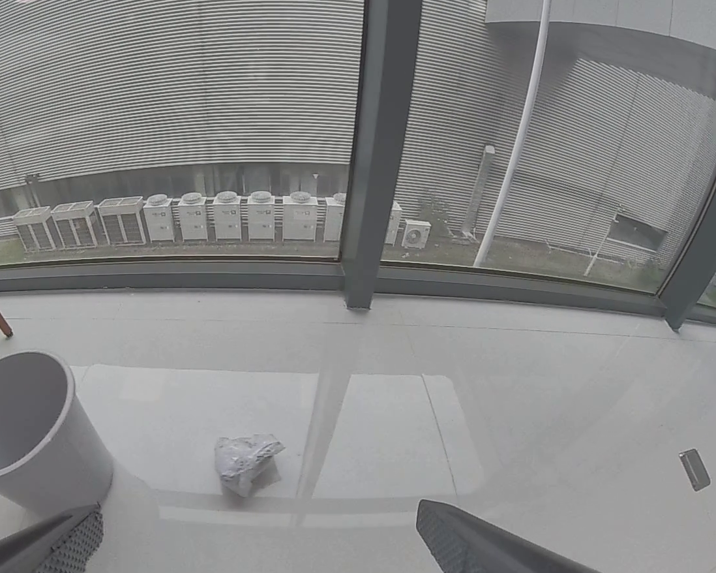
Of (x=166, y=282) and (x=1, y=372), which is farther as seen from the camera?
(x=166, y=282)

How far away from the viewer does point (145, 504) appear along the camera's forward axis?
1.348 feet

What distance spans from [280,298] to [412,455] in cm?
53.5

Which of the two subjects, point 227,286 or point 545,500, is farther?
point 227,286

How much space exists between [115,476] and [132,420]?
0.401 feet

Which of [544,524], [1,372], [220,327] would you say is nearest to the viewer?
[1,372]

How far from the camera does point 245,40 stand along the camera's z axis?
670mm

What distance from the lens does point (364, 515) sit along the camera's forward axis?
0.496m

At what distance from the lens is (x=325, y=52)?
72.4 cm

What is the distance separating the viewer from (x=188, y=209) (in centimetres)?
85.8

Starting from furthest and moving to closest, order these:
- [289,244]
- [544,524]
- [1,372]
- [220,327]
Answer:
1. [289,244]
2. [220,327]
3. [544,524]
4. [1,372]

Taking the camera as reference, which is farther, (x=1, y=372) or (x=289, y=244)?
(x=289, y=244)

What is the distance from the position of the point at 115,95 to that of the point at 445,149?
0.845 metres

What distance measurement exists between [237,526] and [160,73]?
0.972 m

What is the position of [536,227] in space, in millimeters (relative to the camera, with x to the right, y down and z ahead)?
(573, -195, 1083)

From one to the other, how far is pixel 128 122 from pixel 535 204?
1160mm

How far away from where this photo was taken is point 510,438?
2.252ft

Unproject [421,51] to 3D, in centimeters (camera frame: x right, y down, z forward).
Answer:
(17.6, -54.8, 75.3)

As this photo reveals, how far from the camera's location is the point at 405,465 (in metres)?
0.591

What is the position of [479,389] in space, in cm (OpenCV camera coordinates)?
(29.3, 23.0, 78.3)

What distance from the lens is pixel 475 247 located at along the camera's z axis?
43.12 inches

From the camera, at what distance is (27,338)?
2.018ft

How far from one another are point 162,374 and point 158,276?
34.7cm
